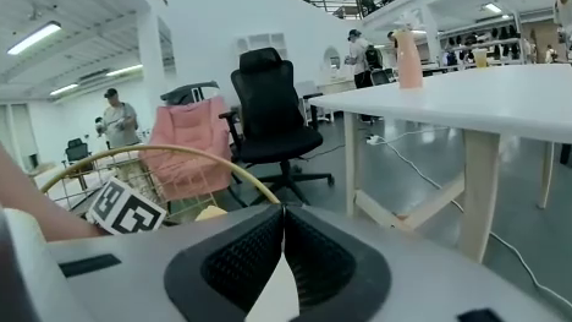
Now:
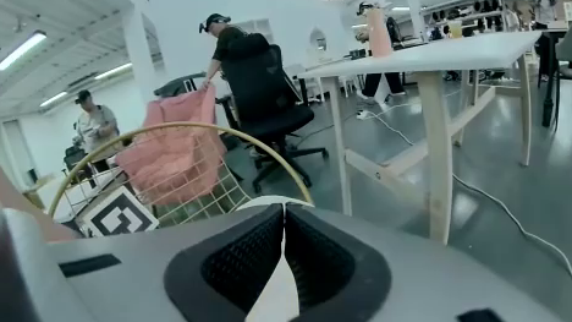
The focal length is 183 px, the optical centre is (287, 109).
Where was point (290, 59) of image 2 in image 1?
[302, 76]
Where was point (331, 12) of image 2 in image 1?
[347, 31]
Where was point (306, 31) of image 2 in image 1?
[320, 48]
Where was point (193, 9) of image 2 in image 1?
[211, 18]
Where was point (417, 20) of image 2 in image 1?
[433, 44]
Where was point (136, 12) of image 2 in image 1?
[152, 15]
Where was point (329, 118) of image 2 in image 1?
[338, 140]
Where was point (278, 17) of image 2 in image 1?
[293, 33]
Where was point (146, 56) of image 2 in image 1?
[157, 60]
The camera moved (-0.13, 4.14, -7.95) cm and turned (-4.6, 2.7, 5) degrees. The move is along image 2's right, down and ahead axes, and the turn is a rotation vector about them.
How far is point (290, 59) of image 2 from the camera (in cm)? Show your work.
Match in image 1: (302, 76)
Lens distortion: small
Without the rotation = (302, 76) rotated by (4.6, -2.7, -5) degrees = (290, 60)
Disparity in y = 60 - 59 = 1 px, too small to triangulate
Depth by eye ≈ 357.5 cm
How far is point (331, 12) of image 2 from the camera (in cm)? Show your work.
Match in image 1: (347, 31)
Lens distortion: too large to triangulate
Depth by eye ≈ 398.9 cm
